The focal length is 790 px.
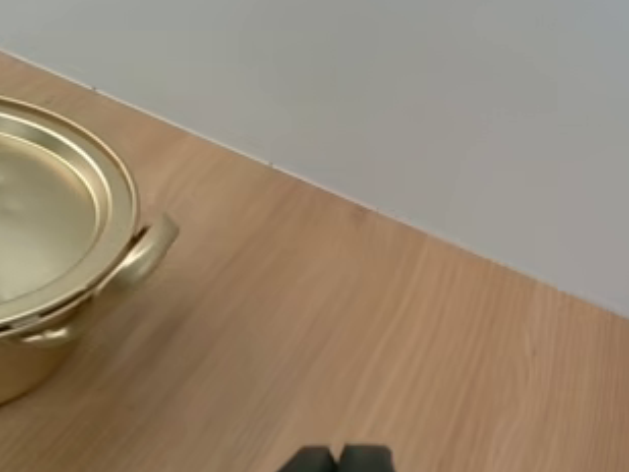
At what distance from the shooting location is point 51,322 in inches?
13.18

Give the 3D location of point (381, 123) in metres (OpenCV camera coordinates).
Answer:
(0.044, -0.073, 0.511)

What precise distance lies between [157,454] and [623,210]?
1.010ft

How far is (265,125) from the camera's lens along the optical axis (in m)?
0.546

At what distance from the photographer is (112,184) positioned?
390mm

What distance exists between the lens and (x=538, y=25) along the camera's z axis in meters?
0.438

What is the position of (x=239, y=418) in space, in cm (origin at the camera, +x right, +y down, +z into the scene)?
(-3.6, 8.9, 39.1)

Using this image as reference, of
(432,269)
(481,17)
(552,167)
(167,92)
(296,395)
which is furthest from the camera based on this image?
(167,92)

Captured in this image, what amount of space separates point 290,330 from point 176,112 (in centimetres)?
20.3

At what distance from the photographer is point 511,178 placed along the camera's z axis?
494mm

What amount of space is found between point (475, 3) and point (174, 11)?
19.7 centimetres

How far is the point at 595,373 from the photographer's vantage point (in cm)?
46.4

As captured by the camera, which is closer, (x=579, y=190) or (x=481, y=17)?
(x=481, y=17)

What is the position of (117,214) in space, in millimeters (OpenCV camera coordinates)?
(-88, -9, 375)

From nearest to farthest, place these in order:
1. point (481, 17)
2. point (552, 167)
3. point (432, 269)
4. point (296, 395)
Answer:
point (296, 395), point (481, 17), point (552, 167), point (432, 269)

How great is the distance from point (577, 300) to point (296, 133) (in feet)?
0.724

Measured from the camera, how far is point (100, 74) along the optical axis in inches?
22.70

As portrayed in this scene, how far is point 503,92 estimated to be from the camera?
0.467m

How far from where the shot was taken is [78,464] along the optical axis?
1.170 feet

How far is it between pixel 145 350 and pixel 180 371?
2.1 centimetres

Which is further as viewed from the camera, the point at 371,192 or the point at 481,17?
the point at 371,192

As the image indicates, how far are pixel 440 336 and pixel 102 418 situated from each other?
193 millimetres

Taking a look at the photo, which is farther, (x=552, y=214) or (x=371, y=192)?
(x=371, y=192)
